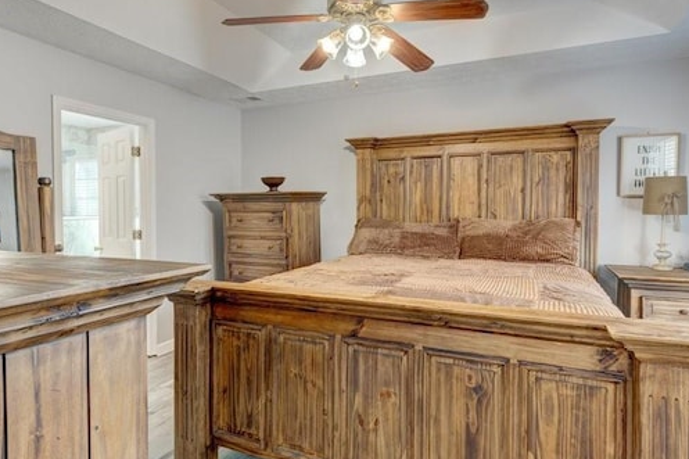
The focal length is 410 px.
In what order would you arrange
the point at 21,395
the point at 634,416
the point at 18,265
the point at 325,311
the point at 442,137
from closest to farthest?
the point at 21,395 < the point at 18,265 < the point at 634,416 < the point at 325,311 < the point at 442,137

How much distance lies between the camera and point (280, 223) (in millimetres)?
3811

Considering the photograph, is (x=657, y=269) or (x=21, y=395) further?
(x=657, y=269)

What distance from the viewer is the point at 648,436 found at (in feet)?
4.02

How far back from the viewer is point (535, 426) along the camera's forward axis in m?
1.44

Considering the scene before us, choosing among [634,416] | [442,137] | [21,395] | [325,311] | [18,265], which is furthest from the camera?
[442,137]

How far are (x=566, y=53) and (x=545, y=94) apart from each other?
1.66ft

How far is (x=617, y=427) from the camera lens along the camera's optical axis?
1346 mm

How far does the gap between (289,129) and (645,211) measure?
3.31 metres

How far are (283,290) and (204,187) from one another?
2.74m

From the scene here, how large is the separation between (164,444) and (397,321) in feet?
5.48

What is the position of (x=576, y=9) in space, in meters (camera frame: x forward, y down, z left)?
(2.76, -1.54, -1.62)

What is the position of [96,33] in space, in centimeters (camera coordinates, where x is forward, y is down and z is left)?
(259, -122, 154)

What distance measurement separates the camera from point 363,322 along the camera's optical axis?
1698 millimetres

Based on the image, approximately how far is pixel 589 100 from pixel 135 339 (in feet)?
12.0

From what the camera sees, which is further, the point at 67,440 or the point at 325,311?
the point at 325,311

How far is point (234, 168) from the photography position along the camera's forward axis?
467 centimetres

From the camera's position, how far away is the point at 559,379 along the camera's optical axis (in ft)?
4.62

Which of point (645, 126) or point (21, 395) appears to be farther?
point (645, 126)

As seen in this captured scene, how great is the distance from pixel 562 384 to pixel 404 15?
185 cm

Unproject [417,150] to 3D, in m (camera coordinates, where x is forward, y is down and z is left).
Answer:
(3.76, -0.73, -0.68)

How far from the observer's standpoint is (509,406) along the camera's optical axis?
147cm

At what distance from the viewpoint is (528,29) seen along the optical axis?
291cm
